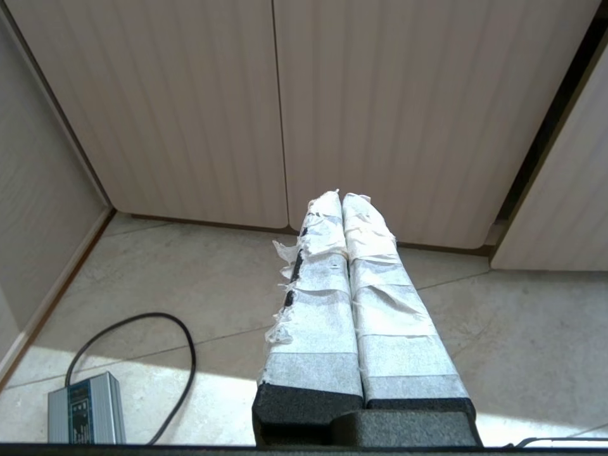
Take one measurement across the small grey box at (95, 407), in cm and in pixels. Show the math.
Actual size ~ 12.1 cm
Opposite edges: (48, 407), (121, 407)
Size in the image = 121 - 48 = 73 px
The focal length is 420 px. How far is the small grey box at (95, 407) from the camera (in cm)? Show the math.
Depth = focal length * actual size / size in the image = 420 * 12.1 / 73 = 69.6 cm
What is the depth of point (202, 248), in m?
1.00
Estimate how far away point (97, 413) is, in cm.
69.7
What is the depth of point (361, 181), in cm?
81.3
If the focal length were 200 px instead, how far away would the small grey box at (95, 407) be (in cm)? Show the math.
Depth = focal length * actual size / size in the image = 200 * 12.1 / 73 = 33.2 cm
